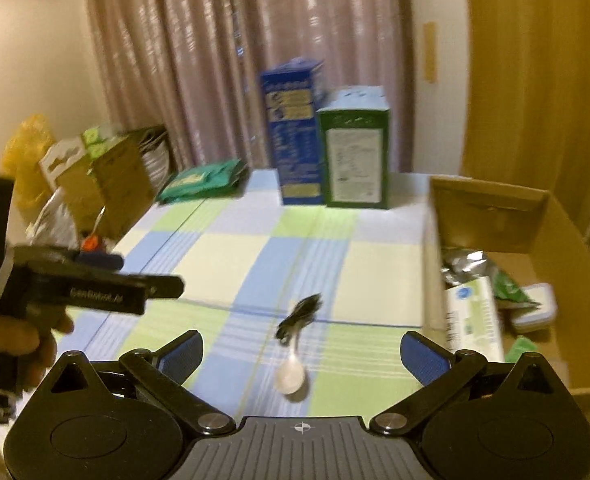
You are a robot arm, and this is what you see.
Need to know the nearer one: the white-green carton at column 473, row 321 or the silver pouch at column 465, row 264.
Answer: The white-green carton
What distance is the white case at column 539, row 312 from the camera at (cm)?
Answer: Around 27.6cm
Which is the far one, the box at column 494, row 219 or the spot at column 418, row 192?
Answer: The spot at column 418, row 192
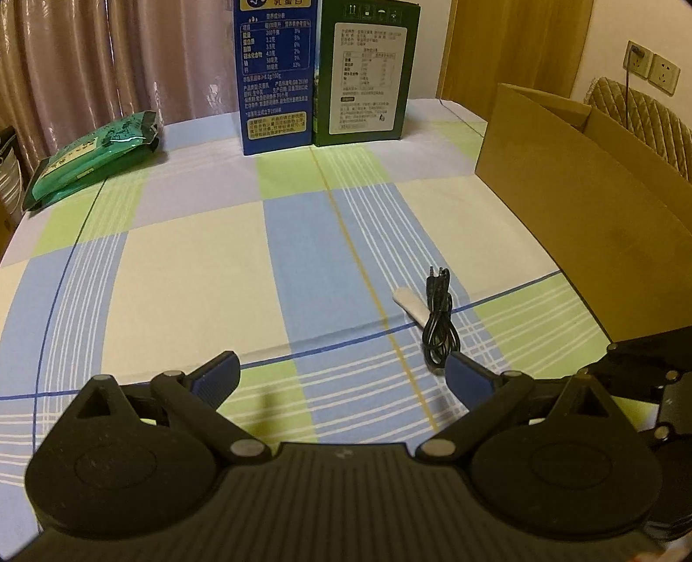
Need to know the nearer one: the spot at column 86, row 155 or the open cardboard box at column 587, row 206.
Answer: The open cardboard box at column 587, row 206
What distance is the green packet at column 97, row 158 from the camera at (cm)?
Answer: Around 30.9cm
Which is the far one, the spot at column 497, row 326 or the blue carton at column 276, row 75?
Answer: The blue carton at column 276, row 75
